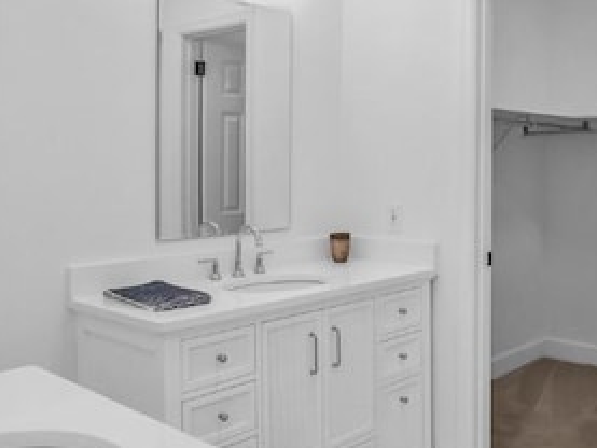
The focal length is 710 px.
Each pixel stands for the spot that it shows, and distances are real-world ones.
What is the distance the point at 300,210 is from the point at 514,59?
5.09 ft

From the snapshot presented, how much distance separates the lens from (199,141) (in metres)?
2.82

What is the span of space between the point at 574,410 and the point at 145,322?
2392 millimetres

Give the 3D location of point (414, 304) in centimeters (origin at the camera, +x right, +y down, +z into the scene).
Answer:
(48, 32, 287)

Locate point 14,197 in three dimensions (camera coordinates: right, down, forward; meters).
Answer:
(-0.85, -0.09, 2.41)

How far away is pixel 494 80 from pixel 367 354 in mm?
1753

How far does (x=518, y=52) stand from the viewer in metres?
3.79

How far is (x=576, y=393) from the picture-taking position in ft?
12.5

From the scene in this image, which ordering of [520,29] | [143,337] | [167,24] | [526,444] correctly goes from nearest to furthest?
1. [143,337]
2. [167,24]
3. [526,444]
4. [520,29]

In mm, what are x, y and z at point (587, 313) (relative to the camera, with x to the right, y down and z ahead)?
(1804, 567, 4260)

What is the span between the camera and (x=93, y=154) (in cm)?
258

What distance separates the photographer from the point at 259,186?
3.02m

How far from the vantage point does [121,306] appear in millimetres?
2372

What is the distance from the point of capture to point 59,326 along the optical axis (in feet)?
8.29

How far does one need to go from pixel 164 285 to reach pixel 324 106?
112cm

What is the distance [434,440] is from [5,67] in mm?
2075

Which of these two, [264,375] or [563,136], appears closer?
[264,375]

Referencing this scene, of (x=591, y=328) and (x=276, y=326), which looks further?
(x=591, y=328)

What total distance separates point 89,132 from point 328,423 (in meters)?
1.29

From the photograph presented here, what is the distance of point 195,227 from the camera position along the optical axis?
2840 millimetres

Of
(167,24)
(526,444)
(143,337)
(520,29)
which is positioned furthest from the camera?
(520,29)

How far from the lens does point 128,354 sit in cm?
234

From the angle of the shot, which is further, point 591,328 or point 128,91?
point 591,328
